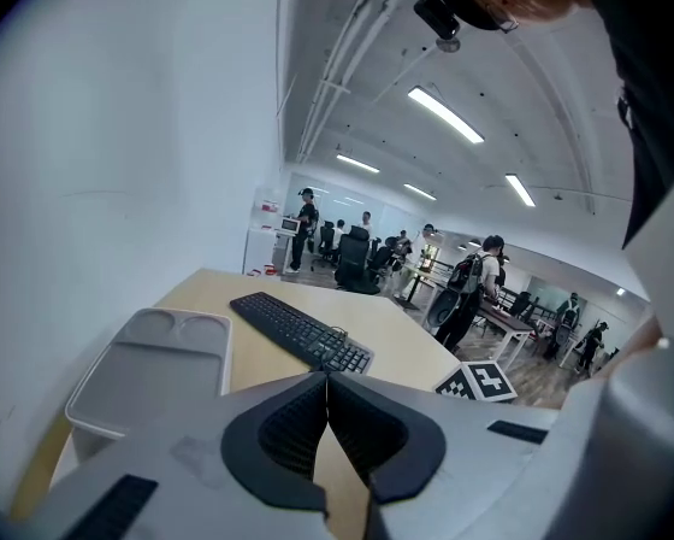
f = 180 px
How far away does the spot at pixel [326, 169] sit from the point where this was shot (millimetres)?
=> 4700 mm
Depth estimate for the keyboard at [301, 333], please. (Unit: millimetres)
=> 450 mm
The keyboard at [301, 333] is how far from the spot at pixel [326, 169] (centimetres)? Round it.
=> 517 cm
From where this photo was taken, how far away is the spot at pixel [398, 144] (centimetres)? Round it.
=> 401 cm
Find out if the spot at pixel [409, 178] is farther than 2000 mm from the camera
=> Yes
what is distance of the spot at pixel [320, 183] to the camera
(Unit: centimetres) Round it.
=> 476 cm
